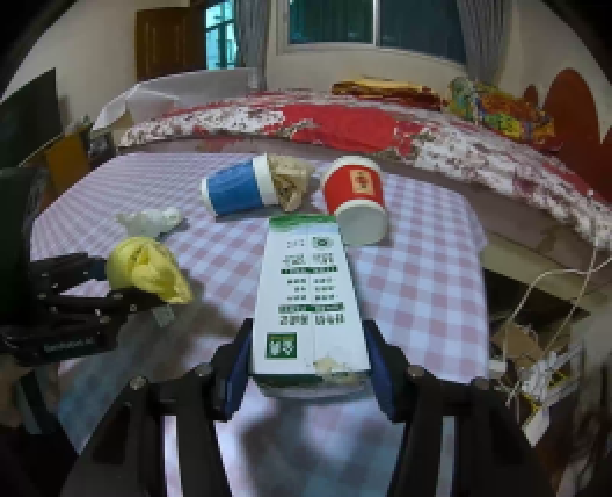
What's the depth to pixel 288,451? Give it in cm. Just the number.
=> 10.2
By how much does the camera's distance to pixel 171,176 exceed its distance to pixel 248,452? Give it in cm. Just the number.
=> 30.8
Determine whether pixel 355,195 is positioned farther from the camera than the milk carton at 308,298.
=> yes
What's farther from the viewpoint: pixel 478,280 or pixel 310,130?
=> pixel 310,130
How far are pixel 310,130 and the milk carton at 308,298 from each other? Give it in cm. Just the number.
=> 41.1
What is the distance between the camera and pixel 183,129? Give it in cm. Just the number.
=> 51.8
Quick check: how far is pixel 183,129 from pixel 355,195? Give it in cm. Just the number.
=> 60.4
